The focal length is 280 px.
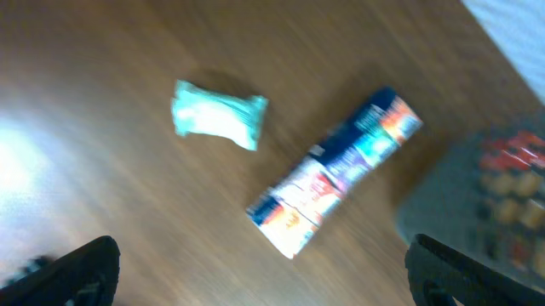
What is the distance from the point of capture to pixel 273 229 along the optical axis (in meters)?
0.344

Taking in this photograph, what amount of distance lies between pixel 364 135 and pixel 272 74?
16.2 cm

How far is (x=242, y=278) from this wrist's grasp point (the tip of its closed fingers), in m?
0.330

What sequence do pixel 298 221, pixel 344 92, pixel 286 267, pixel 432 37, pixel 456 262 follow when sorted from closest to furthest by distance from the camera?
pixel 456 262 → pixel 298 221 → pixel 286 267 → pixel 344 92 → pixel 432 37

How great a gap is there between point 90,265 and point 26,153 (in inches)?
15.48

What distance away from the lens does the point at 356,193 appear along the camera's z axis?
425mm

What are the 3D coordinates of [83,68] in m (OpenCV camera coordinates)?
(-0.258, -0.117, 0.374)

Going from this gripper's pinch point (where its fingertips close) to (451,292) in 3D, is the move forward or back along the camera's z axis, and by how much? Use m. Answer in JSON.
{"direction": "back", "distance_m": 0.032}

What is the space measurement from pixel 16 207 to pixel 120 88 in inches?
7.88

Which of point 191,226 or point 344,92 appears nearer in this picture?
point 191,226

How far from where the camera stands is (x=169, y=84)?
0.390m

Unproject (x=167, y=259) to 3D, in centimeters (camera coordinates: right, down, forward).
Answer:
(-14.5, 14.5, 37.6)

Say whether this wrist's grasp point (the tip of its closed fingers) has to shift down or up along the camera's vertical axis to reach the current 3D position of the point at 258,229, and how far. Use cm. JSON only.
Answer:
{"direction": "down", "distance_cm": 7.6}

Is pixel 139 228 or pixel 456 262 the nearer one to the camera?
pixel 456 262

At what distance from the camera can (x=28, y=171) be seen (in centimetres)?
35.5

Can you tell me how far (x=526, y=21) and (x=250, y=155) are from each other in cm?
47.9

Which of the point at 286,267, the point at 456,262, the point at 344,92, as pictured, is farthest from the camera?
the point at 344,92

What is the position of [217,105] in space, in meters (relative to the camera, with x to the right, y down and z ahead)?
(-0.071, -0.061, 0.353)

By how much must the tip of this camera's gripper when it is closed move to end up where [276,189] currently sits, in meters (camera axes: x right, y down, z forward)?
(0.005, 0.014, 0.266)

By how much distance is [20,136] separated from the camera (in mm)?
356

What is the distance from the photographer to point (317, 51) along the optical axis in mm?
429

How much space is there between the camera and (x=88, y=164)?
0.367 m

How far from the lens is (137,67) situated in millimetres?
385

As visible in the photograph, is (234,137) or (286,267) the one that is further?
(286,267)

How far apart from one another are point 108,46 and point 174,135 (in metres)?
0.153

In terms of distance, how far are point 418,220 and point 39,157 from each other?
0.511 meters

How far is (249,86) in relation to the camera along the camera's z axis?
0.408 meters
